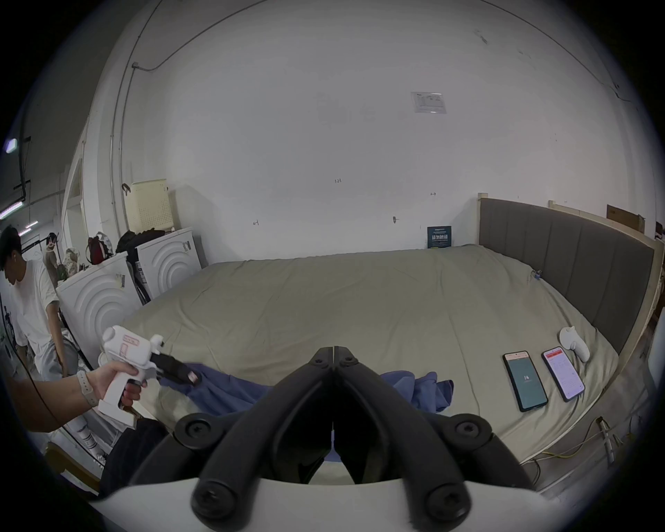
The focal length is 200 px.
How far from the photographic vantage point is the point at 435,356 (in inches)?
15.42

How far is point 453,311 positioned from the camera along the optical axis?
52.1 cm

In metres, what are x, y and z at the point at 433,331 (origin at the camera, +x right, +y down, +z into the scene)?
(0.272, 0.176, 0.467)

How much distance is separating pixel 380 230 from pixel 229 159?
1249 mm

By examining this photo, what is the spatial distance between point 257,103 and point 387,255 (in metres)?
1.430

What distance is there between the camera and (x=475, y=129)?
874mm

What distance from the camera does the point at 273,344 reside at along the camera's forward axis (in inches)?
20.00

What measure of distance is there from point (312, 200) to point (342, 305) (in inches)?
33.15

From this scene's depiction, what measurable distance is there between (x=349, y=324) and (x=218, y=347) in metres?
0.408

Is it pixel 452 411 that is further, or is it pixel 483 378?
pixel 483 378

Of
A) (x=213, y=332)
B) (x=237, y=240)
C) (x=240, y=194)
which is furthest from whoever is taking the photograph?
(x=237, y=240)

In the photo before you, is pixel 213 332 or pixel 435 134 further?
pixel 435 134

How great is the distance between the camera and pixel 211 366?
1.376 feet

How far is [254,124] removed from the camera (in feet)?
3.646

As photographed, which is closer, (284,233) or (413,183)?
(413,183)

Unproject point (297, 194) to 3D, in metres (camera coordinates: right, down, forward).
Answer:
(-0.239, -0.482, 1.257)

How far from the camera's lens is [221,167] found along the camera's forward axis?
1.260 metres

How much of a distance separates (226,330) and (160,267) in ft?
3.250

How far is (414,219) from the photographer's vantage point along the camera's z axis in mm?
1192

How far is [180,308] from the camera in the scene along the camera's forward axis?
73.5 cm

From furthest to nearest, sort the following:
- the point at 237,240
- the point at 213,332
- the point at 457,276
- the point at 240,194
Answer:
the point at 237,240 → the point at 240,194 → the point at 457,276 → the point at 213,332

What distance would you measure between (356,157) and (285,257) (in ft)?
2.790

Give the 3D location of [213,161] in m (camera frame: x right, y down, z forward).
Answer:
(-0.957, -0.839, 1.250)
